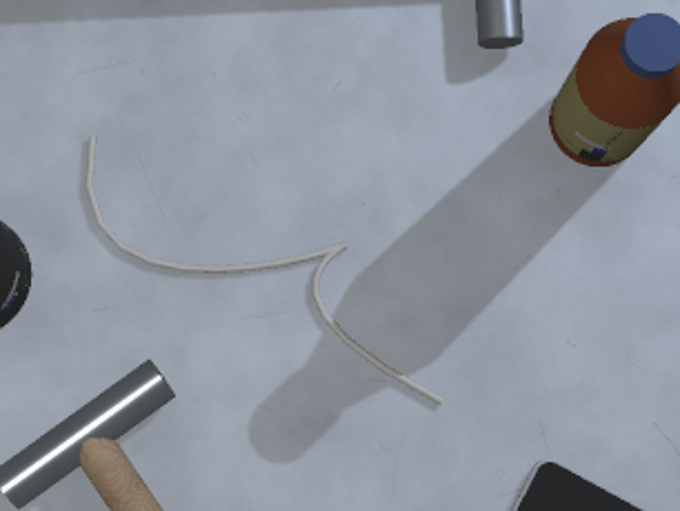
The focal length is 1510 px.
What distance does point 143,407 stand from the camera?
86.4cm

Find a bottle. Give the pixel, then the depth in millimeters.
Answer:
[621,89], 780 millimeters

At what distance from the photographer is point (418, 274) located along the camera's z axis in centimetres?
90.0

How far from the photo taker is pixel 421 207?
906 millimetres

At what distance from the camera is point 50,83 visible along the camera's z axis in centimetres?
91.6

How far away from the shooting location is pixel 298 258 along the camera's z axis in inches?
35.29

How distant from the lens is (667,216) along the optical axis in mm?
907

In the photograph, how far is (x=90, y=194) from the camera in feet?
2.96
